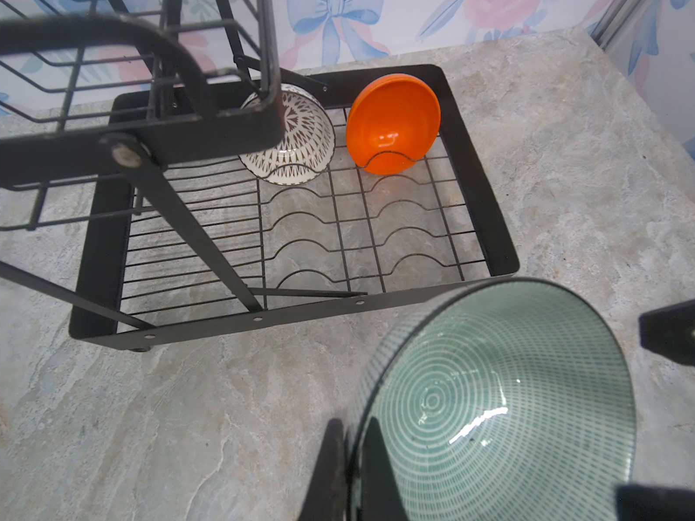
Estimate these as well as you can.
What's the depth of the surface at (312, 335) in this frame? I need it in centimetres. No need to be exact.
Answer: 32 cm
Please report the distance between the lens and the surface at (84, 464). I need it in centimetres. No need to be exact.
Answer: 27 cm
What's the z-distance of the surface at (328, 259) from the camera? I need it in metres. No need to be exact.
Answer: 0.35 m
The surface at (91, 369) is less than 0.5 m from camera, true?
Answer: yes
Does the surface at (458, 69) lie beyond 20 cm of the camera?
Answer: yes
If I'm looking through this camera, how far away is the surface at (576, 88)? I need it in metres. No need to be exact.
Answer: 0.48 m
